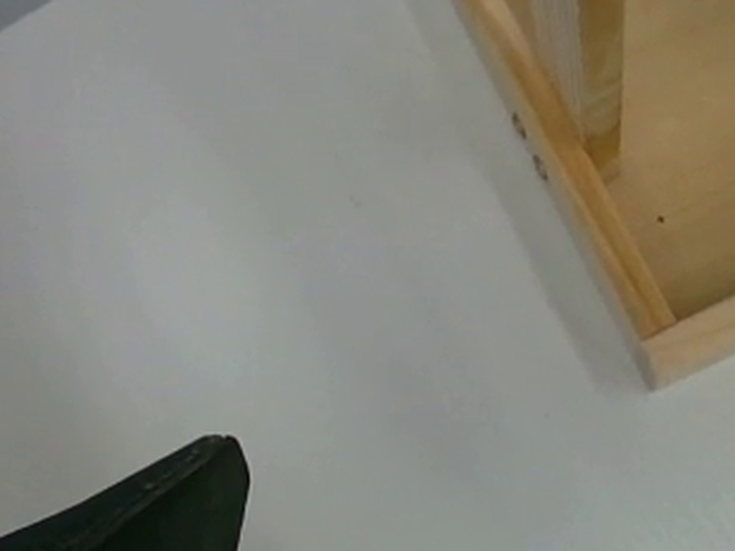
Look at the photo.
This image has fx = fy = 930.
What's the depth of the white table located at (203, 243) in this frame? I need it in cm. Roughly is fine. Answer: 47
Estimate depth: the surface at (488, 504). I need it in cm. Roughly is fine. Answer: 40
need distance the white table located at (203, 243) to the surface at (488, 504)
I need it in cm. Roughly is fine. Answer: 19
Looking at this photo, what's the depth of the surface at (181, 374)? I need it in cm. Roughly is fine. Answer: 45
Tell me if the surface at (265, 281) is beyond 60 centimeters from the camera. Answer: no
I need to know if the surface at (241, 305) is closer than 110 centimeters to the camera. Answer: yes
